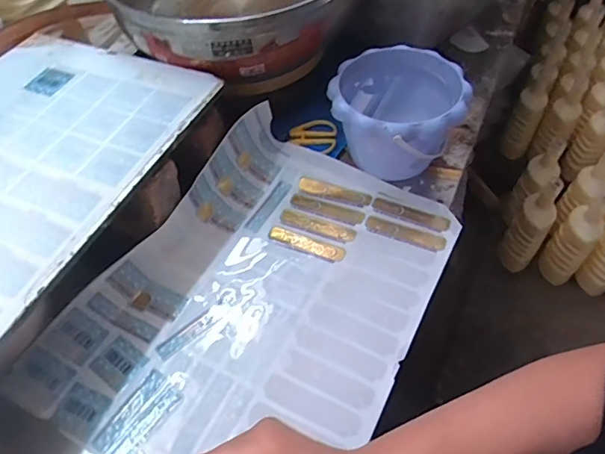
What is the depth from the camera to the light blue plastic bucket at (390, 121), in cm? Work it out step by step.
Edge pixels: (326, 94), (472, 94)
Actual size parallel to the image plane ≈ 18.6 cm
Apparent size = 472 - 326 = 146 px
Focal length ≈ 500 px
Distance from the camera = focal length * actual size / apparent size = 500 * 18.6 / 146 = 63.7 cm
